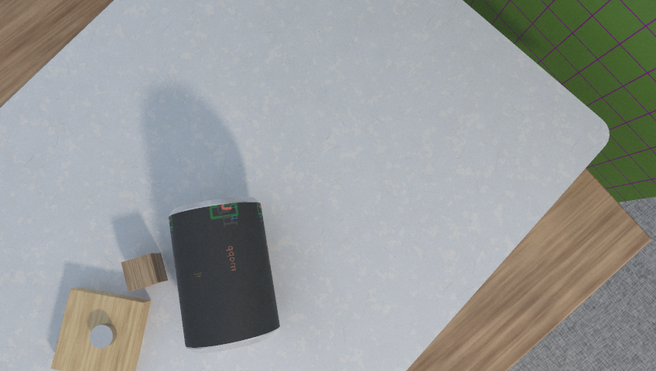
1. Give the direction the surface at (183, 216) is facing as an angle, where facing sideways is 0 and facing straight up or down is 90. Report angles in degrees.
62 degrees.
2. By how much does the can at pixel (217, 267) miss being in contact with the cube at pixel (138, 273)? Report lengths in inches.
0.9 inches.
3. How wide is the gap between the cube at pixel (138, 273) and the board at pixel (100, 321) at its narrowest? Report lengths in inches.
0.3 inches.
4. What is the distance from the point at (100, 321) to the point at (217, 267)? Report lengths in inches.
5.3 inches.
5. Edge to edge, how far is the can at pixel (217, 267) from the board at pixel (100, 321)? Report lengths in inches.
1.6 inches.
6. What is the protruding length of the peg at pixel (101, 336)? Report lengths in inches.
0.3 inches.
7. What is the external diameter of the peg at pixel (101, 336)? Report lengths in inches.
0.7 inches.
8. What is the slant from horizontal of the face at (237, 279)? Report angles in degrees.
26 degrees.
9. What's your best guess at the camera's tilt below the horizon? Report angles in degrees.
83 degrees.
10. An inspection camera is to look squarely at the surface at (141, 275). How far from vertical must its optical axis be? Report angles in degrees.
0 degrees.
